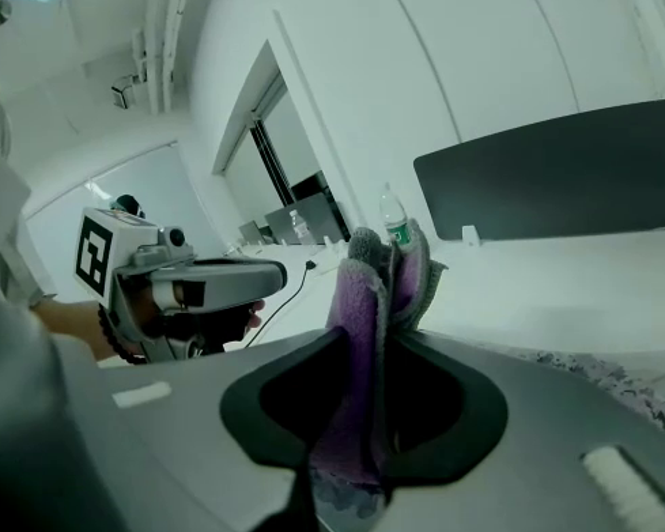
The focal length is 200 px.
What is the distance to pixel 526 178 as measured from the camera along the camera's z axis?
0.261 m

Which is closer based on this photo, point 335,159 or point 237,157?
point 335,159

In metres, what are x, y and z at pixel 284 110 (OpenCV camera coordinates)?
(-0.331, -0.935, 1.052)

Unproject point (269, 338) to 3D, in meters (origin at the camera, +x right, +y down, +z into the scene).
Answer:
(-0.163, 0.188, 0.535)

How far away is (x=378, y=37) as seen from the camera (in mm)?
351

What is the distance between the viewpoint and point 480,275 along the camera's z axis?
35.3 cm

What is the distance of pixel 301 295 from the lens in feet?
2.193

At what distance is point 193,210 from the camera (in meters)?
2.326

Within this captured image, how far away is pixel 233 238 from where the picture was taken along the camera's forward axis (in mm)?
2598

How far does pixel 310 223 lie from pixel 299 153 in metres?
0.561

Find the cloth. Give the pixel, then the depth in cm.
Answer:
[362,351], 10.5 cm

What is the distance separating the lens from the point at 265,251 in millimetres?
1590

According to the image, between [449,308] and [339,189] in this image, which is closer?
[449,308]

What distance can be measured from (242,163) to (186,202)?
1.058 m

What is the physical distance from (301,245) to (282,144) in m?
0.720

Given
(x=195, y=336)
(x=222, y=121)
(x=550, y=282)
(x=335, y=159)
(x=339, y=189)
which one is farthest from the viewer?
(x=222, y=121)

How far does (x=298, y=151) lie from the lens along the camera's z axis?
3.856ft

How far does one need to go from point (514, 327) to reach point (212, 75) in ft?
6.961
